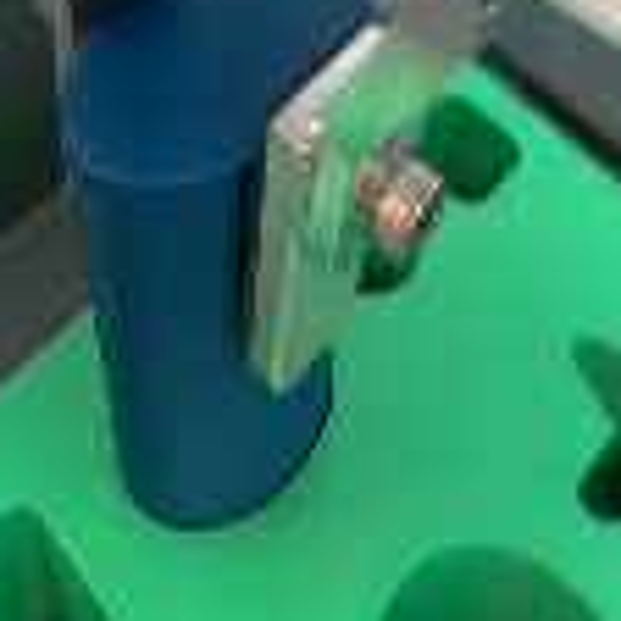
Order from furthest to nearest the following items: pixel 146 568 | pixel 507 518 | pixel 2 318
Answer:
pixel 2 318 > pixel 507 518 > pixel 146 568

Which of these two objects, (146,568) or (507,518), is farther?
(507,518)

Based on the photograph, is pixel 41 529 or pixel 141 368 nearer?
pixel 141 368

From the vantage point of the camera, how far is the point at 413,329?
0.709 ft

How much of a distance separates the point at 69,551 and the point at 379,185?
95 mm

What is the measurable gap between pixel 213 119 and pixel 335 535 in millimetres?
84

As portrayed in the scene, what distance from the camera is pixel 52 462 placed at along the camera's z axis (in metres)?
0.18

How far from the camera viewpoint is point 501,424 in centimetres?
20.7

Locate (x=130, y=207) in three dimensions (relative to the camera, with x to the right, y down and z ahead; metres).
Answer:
(-0.026, -0.011, 0.123)

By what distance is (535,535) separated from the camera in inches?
7.63

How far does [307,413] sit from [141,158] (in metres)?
0.07

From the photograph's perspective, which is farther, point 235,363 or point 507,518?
point 507,518

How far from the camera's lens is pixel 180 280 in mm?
132

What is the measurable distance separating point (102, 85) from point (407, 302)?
0.353 feet

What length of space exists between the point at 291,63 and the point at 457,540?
9.3cm

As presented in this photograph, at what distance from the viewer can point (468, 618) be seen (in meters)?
0.21

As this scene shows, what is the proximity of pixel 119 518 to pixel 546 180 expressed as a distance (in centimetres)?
13.7

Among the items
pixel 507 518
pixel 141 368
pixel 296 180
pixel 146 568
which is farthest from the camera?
pixel 507 518

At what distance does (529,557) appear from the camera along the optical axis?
0.19 m

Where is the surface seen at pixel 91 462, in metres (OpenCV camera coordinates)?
(-0.048, 0.025, 0.184)

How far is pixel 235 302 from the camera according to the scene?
0.462 ft

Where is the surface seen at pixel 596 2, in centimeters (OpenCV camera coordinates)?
(2.3, -1.9, 7.7)

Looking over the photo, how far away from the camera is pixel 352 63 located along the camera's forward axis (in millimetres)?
119
